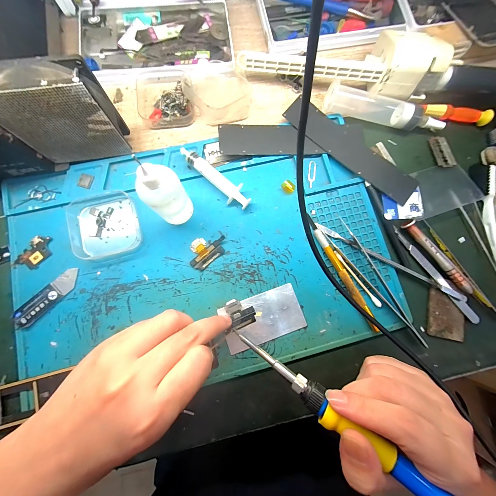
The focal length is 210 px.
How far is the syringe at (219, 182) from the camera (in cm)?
22.7
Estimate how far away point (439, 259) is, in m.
0.221
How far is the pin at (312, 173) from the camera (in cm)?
24.0
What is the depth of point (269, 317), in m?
0.211
